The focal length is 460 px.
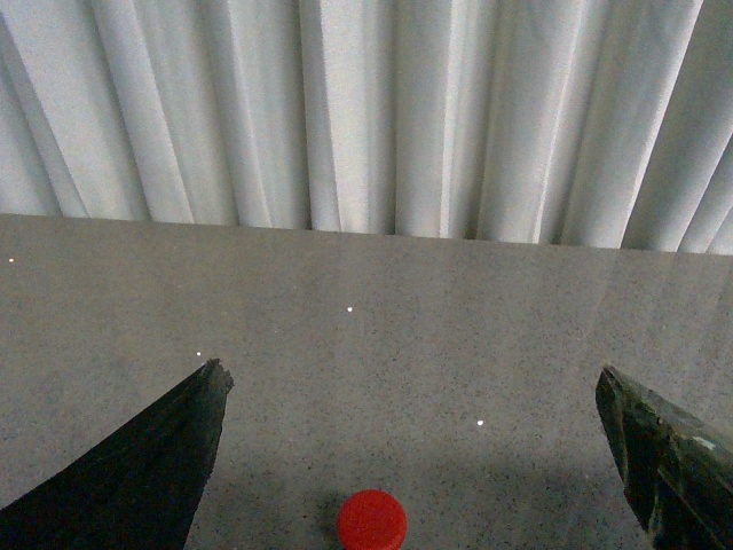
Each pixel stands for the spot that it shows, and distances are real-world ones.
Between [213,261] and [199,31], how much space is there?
1.001 feet

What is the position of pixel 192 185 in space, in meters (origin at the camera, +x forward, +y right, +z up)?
(0.714, -0.271, 0.152)

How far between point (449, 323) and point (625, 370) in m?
0.184

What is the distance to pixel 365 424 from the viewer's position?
1.311ft

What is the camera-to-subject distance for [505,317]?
533 millimetres

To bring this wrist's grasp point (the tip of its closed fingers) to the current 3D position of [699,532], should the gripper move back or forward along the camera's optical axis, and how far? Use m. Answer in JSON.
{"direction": "back", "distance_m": 0.029}

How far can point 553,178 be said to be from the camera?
65.8 cm

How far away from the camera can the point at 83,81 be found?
2.081 ft

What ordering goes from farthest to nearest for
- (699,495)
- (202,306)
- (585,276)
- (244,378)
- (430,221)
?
(430,221), (585,276), (202,306), (244,378), (699,495)

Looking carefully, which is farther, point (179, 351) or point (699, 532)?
point (179, 351)

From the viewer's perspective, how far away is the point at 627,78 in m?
0.552

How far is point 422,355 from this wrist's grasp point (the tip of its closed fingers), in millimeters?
384

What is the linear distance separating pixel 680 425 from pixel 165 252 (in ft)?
2.317

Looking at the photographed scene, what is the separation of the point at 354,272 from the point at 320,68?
0.265 metres

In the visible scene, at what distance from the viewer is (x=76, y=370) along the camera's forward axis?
0.462m

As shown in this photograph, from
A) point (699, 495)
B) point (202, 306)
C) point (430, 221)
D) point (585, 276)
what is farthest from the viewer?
point (430, 221)

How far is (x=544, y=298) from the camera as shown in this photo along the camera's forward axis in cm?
56.9

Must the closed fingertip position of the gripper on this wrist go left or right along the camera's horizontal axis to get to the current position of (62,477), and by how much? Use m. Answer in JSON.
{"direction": "left", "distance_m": 0.053}

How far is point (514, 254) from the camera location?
2.210 feet

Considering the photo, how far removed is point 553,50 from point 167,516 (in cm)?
61.6

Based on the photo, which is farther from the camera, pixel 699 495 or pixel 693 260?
pixel 693 260

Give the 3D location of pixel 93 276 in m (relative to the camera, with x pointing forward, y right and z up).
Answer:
(0.623, -0.375, 0.007)

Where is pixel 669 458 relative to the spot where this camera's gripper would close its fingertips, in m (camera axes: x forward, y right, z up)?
(-0.024, 0.043, -0.009)

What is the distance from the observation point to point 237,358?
47.6 centimetres

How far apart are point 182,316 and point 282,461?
250mm

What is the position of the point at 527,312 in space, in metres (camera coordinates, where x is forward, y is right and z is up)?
(0.545, 0.193, -0.036)

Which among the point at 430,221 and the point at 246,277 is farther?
the point at 430,221
